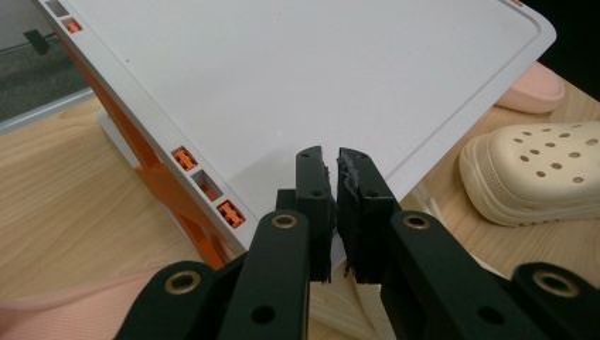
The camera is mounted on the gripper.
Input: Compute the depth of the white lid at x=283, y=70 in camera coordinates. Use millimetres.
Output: It's roughly 142 mm from the lens.
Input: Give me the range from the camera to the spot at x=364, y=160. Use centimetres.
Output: I'd estimate 9.4 cm.
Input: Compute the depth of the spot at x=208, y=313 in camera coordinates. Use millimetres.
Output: 57 mm from the camera.
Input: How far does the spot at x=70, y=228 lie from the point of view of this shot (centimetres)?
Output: The spot at x=70, y=228 sits about 25.0 cm away.
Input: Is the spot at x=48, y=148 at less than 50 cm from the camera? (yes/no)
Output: Yes.
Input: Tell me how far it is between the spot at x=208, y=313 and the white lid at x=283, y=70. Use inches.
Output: Roughly 4.4 in in a straight line.
